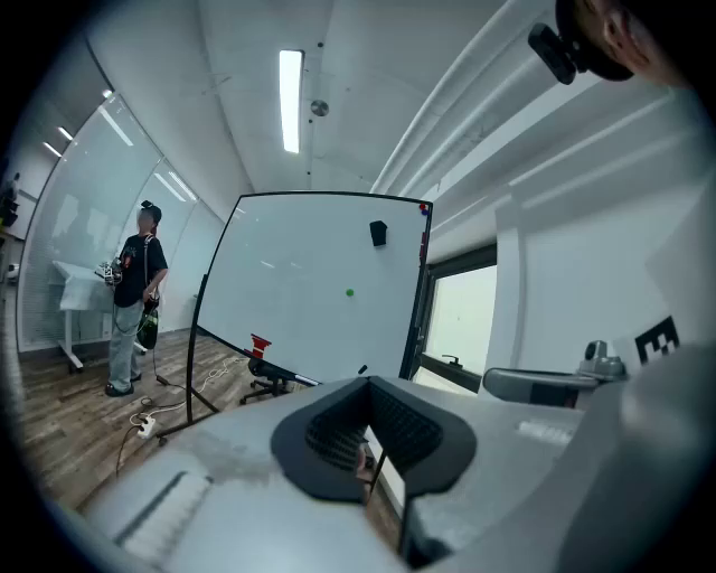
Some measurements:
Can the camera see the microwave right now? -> No.
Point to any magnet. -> (349,293)
